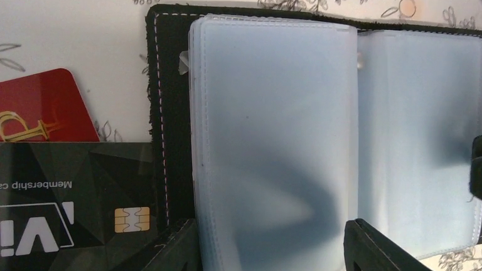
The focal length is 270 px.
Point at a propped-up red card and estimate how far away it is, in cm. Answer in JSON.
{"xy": [43, 110], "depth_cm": 8.6}
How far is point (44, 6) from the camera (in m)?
0.085
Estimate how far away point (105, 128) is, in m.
0.092
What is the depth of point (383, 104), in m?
0.107
